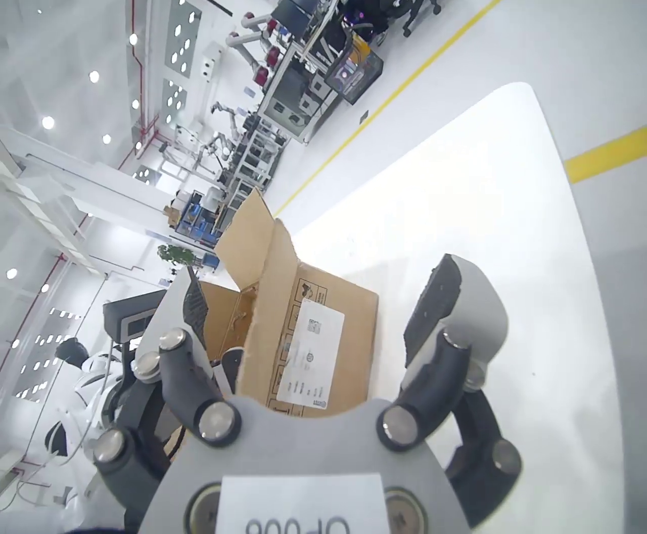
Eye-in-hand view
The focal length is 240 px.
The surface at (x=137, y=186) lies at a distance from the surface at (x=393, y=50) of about 579.3 cm.
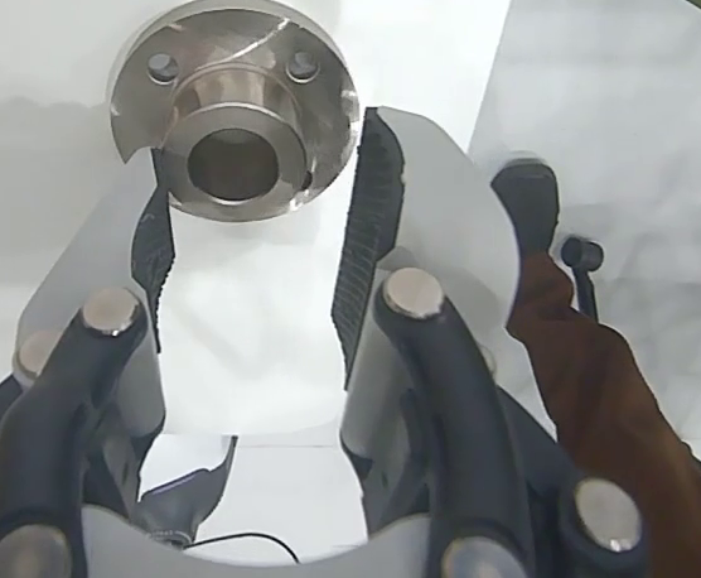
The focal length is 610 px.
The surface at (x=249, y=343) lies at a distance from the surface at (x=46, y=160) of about 8.5 cm.
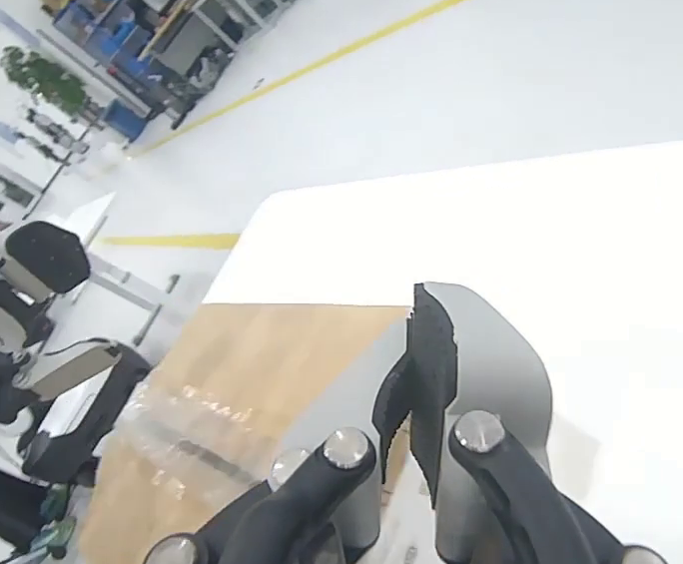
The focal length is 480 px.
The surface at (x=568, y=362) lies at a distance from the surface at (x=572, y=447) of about 6.7 cm.
